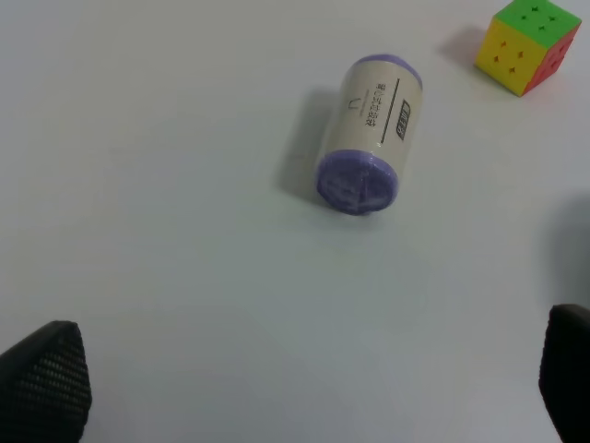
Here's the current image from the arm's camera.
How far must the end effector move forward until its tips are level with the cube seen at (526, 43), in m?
About 0.389m
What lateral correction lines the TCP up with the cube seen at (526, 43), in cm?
Right: 19.1cm
